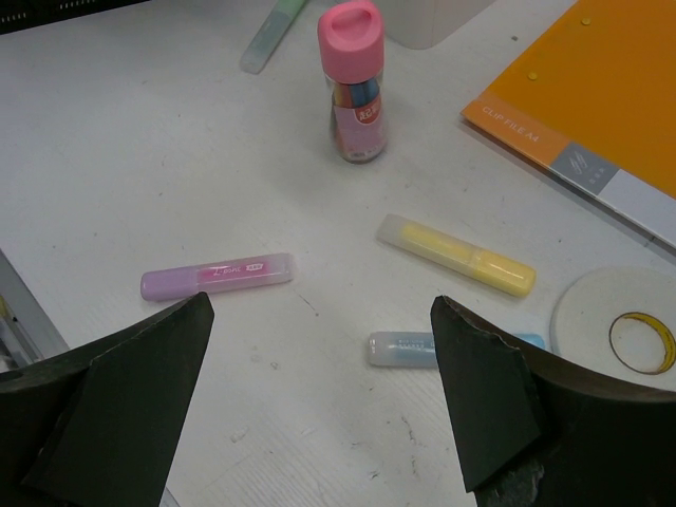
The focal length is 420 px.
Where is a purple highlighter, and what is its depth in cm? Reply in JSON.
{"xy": [217, 278], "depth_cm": 31.7}
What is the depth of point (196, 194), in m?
0.366
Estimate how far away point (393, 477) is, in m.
0.265
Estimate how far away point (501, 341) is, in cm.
9.9
